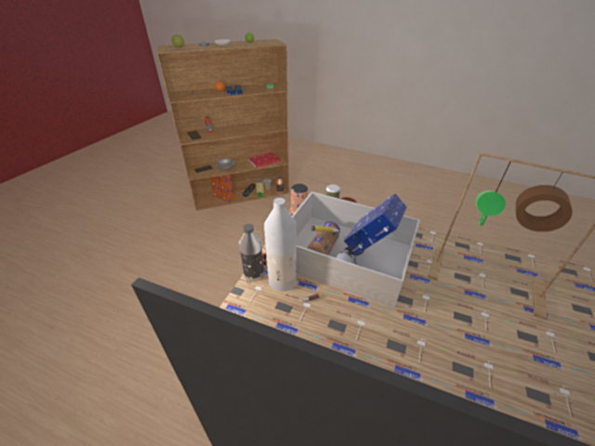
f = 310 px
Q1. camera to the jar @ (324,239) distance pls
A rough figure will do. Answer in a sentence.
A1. Looking through the camera, the jar @ (324,239) is about 41 inches away.

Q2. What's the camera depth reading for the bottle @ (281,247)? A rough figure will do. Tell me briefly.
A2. The camera is separated from the bottle @ (281,247) by 34 inches.

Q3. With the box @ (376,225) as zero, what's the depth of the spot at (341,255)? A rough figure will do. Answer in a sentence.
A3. The range offset of the spot at (341,255) beyond the box @ (376,225) is 5 inches.

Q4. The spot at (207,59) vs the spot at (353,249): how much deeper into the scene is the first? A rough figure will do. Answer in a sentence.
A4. The distance from the camera to the spot at (207,59) exceeds that to the spot at (353,249) by 53 inches.

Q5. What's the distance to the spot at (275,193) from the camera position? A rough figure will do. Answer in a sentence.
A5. The z-distance from the camera to the spot at (275,193) is 116 inches.

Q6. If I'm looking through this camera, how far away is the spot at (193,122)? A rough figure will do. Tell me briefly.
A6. The depth of the spot at (193,122) is 99 inches.

